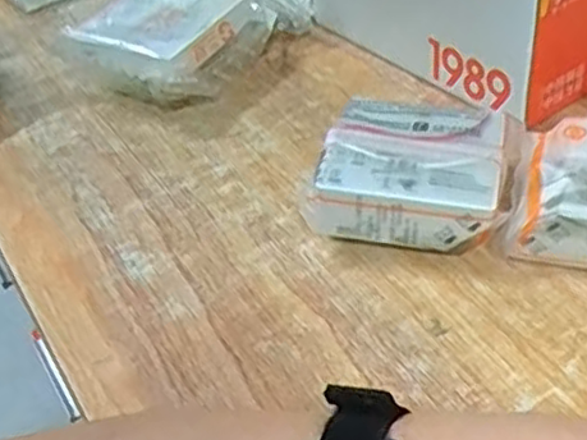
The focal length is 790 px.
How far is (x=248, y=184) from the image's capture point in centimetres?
45.3

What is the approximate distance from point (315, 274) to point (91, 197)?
0.149 m

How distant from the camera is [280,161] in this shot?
0.468 metres

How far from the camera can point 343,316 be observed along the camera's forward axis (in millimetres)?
369

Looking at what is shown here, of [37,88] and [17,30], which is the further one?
[17,30]

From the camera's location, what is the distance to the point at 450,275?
0.384m

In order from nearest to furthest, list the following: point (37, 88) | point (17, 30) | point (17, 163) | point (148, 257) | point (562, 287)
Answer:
1. point (562, 287)
2. point (148, 257)
3. point (17, 163)
4. point (37, 88)
5. point (17, 30)

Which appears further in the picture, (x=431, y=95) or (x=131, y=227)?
(x=431, y=95)

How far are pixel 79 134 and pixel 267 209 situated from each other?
15.3 centimetres

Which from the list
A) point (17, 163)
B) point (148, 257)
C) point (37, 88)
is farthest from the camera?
point (37, 88)

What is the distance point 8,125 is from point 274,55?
0.611ft

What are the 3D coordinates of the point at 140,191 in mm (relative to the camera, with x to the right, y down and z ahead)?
(-88, -16, 458)

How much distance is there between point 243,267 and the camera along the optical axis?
0.400 m

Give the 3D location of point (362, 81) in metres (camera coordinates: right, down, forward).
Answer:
(0.046, -0.093, 0.533)

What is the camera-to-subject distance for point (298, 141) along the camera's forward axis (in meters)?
0.483

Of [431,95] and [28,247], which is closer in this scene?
[28,247]

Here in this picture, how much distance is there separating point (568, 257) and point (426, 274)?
6.8cm

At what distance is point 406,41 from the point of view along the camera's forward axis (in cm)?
53.7

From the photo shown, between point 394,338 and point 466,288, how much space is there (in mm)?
46

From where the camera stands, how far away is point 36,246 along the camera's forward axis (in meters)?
0.427

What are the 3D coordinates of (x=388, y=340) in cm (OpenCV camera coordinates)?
(4.3, 5.5, 35.6)

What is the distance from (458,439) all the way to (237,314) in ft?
0.558

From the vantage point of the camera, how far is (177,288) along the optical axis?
39.7 centimetres
